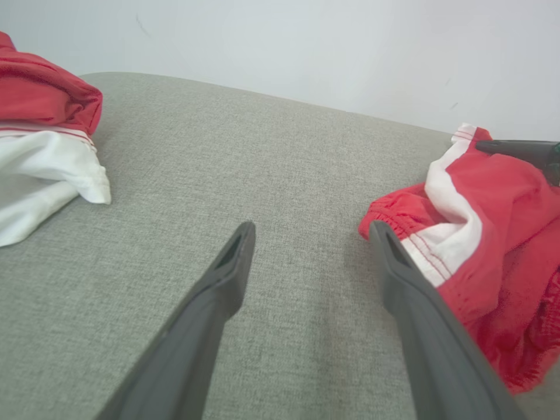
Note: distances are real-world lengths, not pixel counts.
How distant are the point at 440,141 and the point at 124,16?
21.98 inches

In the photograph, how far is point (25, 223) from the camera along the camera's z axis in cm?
16.9

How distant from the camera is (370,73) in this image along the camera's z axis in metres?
0.505

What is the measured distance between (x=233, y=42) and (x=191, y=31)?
7.6 cm

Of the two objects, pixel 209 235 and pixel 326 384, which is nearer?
pixel 326 384

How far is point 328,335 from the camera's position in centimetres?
14.2

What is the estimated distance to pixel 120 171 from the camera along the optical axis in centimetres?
21.8

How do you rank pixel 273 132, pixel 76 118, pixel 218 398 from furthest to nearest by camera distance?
pixel 273 132, pixel 76 118, pixel 218 398

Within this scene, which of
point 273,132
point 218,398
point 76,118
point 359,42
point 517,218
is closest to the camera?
point 218,398

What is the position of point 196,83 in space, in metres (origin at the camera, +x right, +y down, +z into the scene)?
(-0.108, -0.166, 0.384)

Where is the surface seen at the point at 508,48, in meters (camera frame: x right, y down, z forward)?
(0.393, -0.282, 0.442)

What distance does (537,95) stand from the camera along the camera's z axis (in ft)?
1.555

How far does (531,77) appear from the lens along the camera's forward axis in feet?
1.508

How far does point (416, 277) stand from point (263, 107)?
30.0 centimetres

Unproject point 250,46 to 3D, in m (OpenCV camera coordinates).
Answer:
(-0.051, -0.289, 0.510)

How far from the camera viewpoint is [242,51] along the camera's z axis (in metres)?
0.517

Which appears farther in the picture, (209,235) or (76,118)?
(76,118)

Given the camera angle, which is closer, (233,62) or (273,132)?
(273,132)

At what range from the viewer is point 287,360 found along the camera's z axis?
13.3 cm

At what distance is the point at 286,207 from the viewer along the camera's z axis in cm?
20.3

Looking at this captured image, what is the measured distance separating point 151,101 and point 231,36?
0.882 ft

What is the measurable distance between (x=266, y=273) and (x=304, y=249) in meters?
0.030

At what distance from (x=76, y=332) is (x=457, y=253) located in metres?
0.180
